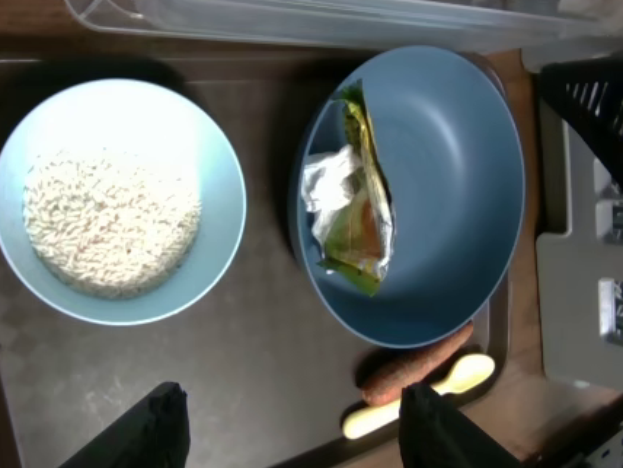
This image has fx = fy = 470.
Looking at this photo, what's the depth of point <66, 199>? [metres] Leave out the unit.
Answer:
0.24
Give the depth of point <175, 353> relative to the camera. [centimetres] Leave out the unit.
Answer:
29
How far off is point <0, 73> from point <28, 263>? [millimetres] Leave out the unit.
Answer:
97
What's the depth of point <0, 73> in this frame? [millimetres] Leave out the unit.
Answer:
229
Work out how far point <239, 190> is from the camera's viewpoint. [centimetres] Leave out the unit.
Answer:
26
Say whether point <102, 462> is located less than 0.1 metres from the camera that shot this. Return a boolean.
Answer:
True
